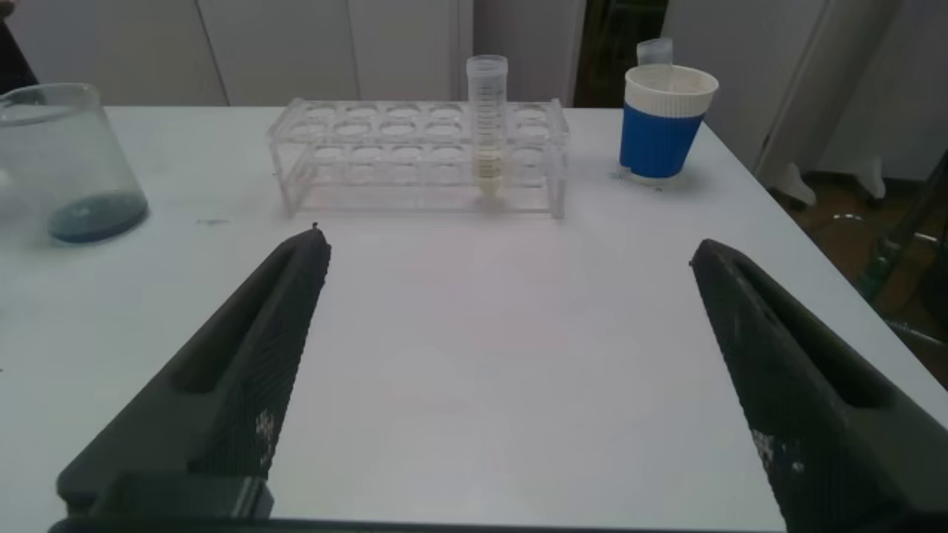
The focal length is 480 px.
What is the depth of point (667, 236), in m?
0.392
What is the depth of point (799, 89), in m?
1.415
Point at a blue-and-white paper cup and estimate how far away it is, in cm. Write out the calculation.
Position in the image: (667, 126)
Edge pixels: (664, 181), (672, 65)
Size in pixels = sqrt((672 - 664)**2 + (181 - 65)**2) = 116 px
Real size ~ 10.3 cm
Depth = focal length * real size / size in pixels = 480 * 10.3 / 116 = 42.6 cm
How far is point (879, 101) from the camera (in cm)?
164.3
